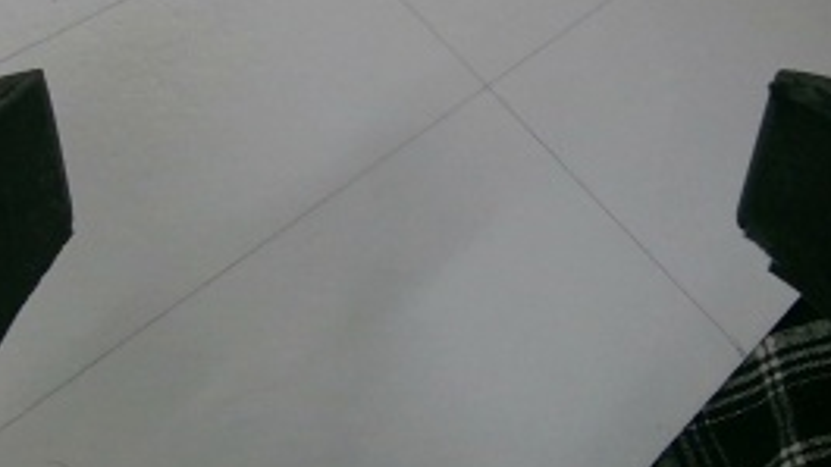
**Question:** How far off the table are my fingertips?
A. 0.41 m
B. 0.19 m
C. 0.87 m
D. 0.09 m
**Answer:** D

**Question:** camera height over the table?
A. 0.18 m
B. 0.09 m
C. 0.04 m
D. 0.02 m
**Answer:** A

